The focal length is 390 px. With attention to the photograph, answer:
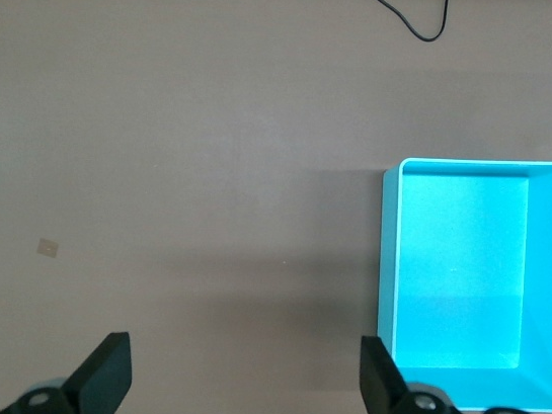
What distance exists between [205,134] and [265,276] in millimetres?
228

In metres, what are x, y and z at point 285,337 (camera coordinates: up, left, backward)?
(-0.195, -0.014, -0.587)

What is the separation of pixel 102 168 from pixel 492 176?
57.4 cm

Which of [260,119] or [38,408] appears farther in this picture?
[260,119]

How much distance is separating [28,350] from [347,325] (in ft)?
1.57

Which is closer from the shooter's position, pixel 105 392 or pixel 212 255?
pixel 105 392

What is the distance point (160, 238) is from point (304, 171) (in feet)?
0.77

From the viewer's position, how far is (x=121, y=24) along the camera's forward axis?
56.4 cm

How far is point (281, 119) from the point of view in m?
0.57

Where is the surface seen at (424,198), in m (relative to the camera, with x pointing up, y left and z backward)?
(0.012, -0.219, -0.576)

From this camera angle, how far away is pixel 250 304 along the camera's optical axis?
0.58m

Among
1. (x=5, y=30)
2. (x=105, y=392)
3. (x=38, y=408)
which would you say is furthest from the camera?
(x=5, y=30)

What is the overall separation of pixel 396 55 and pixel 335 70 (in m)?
0.09

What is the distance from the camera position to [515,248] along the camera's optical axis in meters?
0.58

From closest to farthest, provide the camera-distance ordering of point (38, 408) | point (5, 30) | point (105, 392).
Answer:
point (38, 408) < point (105, 392) < point (5, 30)

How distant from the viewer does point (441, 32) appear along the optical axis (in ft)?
1.87

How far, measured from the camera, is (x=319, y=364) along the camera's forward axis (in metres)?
0.59

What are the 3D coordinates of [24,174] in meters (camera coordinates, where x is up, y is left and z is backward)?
(0.048, 0.370, -0.572)

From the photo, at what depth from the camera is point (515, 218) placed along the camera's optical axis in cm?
57.9

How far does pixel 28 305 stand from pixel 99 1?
1.511ft

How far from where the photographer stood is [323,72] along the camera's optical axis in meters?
0.57

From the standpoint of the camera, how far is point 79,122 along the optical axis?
0.57 metres
